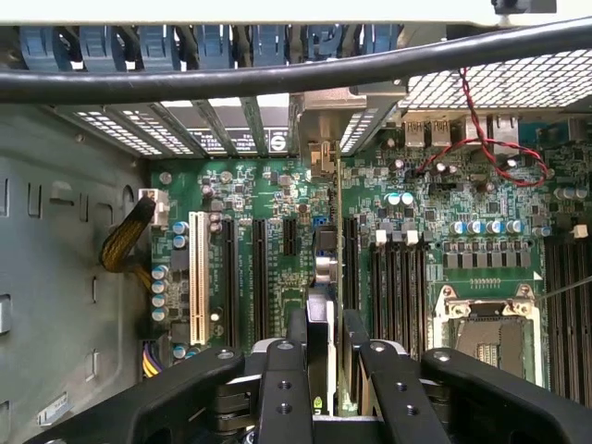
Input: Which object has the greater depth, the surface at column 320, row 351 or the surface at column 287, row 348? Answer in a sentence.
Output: Of the two, the surface at column 320, row 351 and the surface at column 287, row 348, the farther is the surface at column 320, row 351.
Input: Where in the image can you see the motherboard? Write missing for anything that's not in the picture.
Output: column 251, row 194
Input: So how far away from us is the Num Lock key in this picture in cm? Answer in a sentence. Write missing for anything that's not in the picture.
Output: missing
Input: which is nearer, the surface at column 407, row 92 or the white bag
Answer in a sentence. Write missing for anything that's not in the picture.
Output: missing
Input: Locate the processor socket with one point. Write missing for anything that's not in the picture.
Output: column 486, row 334
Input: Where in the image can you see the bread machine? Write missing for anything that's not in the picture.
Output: missing
